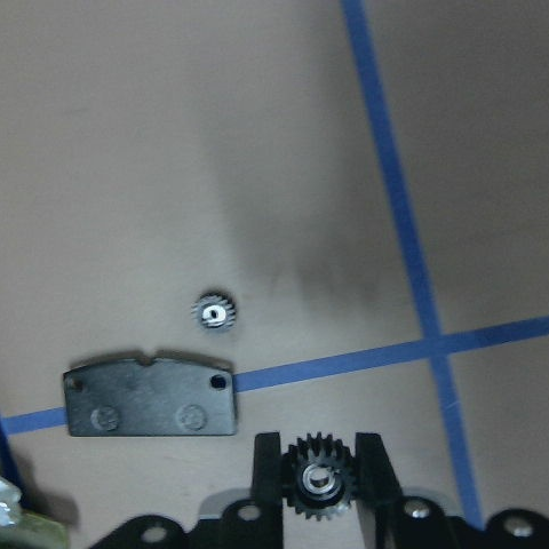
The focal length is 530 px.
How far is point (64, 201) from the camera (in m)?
0.273
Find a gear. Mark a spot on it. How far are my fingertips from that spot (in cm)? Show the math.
Where the fingertips would meet: at (317, 466), depth ≈ 16.0 cm
Gear: at (315, 456), depth ≈ 14.4 cm
Forward = object depth - fingertip depth = 14.4 - 16.0 = -1.6 cm
Right of the fingertips ≈ -0.2 cm
Down from the fingertips ≈ -0.9 cm
Total distance = √(forward² + right² + down²) = √((-1.6)² + (-0.2)² + (-0.9)²) = 1.8 cm
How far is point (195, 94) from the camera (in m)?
0.260
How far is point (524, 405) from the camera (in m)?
0.271
